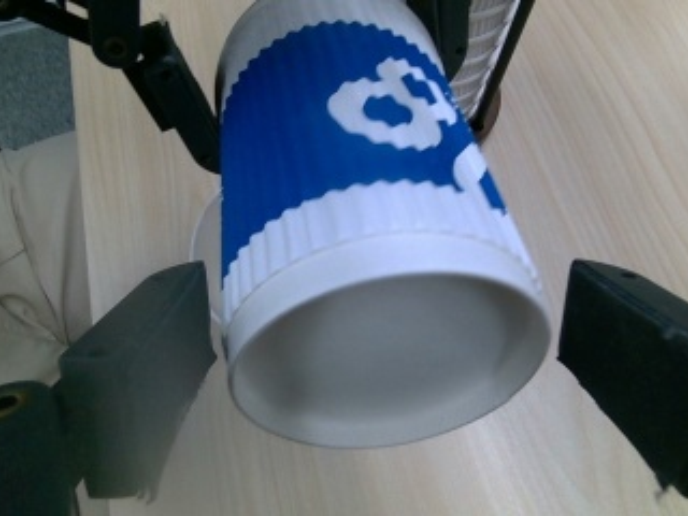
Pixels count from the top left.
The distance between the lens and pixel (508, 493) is 9.3 inches.
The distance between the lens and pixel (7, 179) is 15.0 inches.
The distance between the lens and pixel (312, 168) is 3.4 inches.
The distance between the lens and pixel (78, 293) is 15.1 inches.
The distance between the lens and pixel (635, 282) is 3.3 inches.
